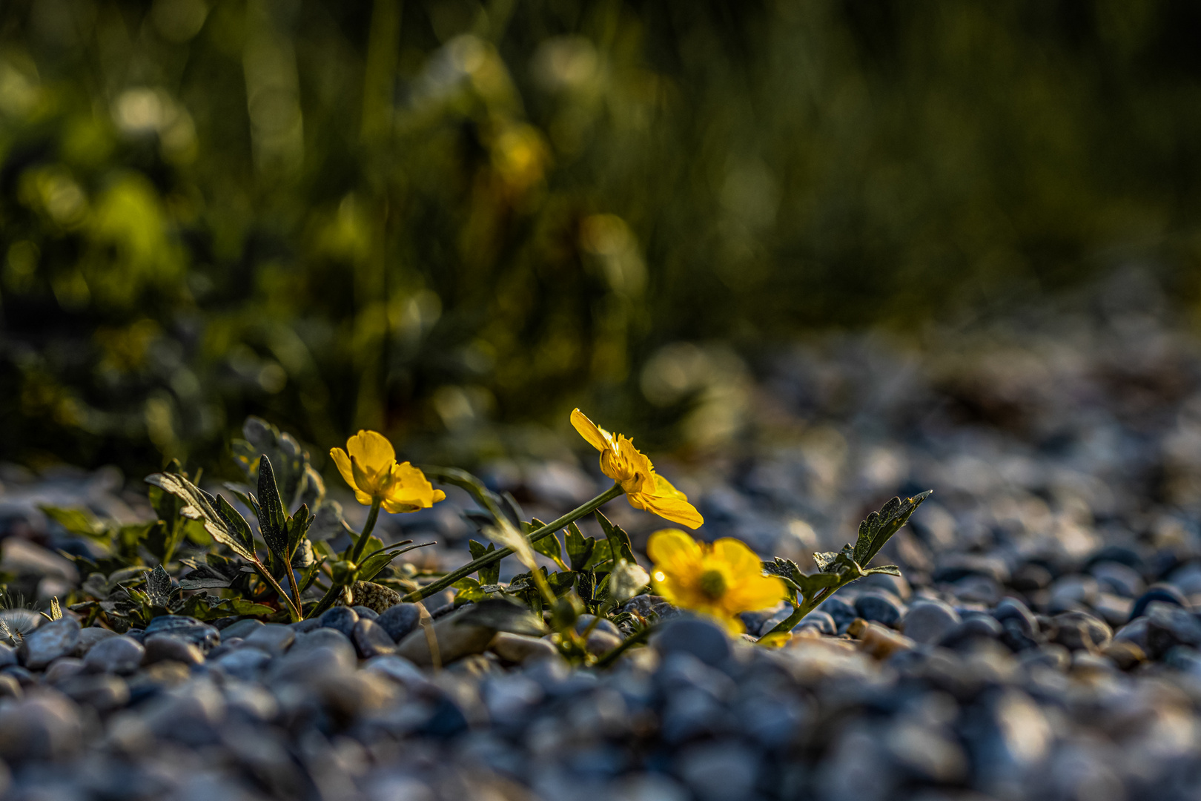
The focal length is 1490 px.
**Question:** Longest side of the yellow flower near (711, 577) — how long? [m]
**Answer:** ~0.024 meters

**Question:** Okay, and how long is the pebble near (186, 630)? [m]
**Answer:** ~0.012 meters

**Question:** At what distance from the camera does the flat stone near (447, 640) appear? [m]
**Answer:** ~0.249 meters

